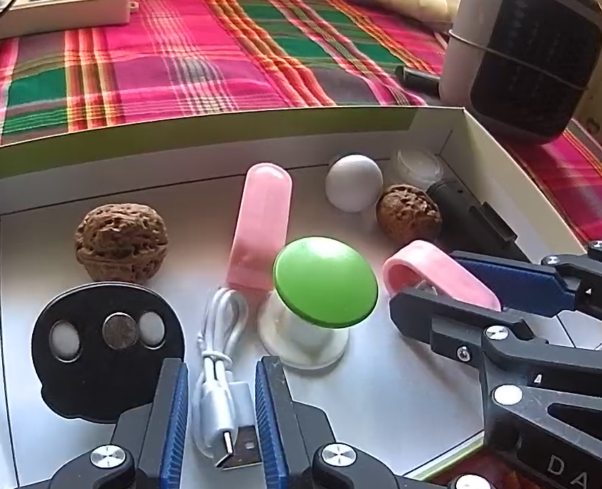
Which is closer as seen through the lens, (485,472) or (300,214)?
(485,472)

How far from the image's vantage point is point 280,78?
0.275 m

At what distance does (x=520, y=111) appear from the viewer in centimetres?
28.2

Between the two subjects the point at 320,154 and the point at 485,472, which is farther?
the point at 320,154

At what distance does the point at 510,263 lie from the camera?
16.1 centimetres

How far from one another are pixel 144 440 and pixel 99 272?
0.070m

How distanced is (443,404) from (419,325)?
31 millimetres

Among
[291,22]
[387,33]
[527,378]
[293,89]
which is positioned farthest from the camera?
[387,33]

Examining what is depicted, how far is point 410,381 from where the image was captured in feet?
0.504

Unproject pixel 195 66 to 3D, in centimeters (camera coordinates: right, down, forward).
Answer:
(-6.4, -11.6, 26.3)

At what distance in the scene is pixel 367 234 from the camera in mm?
195

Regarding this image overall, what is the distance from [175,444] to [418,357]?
106 millimetres

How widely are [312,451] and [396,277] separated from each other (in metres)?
0.100

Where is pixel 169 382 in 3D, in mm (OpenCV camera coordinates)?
(-31, 34, 100)

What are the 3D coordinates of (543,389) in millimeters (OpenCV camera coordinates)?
(69, 38, 105)

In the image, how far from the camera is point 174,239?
0.546ft

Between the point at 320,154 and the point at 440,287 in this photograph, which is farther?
the point at 320,154

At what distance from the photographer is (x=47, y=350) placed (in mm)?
100

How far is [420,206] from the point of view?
0.182 metres

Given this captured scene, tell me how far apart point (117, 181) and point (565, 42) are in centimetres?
29.5

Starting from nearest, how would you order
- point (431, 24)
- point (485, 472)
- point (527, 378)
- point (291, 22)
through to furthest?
point (527, 378), point (485, 472), point (291, 22), point (431, 24)

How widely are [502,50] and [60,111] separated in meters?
0.273

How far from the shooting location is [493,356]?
114mm
